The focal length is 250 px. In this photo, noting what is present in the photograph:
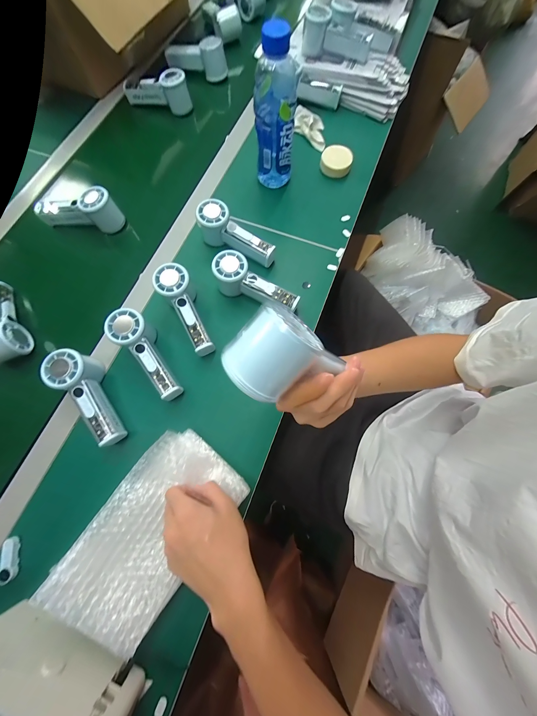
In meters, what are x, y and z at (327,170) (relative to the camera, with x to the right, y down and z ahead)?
(0.125, -0.393, 0.527)

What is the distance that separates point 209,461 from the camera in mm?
348

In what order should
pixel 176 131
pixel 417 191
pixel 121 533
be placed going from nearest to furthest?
pixel 121 533 → pixel 176 131 → pixel 417 191

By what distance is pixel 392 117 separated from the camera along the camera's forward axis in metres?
0.580

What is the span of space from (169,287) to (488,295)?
3.040 ft

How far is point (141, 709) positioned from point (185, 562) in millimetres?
214

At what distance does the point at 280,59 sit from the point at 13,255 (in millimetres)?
566

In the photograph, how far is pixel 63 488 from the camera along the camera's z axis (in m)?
0.392

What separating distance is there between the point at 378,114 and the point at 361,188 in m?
0.156

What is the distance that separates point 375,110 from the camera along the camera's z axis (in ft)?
1.880

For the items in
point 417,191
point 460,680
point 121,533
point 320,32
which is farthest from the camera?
point 417,191

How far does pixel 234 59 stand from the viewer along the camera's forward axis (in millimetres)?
702

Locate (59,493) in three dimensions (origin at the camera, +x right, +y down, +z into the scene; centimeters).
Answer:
(-32.2, 20.8, 38.7)

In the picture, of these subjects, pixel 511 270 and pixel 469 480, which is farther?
pixel 511 270

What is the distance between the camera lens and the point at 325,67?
22.05 inches

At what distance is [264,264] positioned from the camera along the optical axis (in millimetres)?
461

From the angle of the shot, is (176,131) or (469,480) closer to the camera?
(469,480)

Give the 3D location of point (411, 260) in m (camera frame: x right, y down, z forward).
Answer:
(0.439, -0.299, 0.773)

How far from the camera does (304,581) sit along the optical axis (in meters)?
0.815

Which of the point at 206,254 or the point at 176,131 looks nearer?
the point at 206,254

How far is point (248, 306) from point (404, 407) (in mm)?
337

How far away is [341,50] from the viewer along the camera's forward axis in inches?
21.71

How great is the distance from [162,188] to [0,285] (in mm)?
548
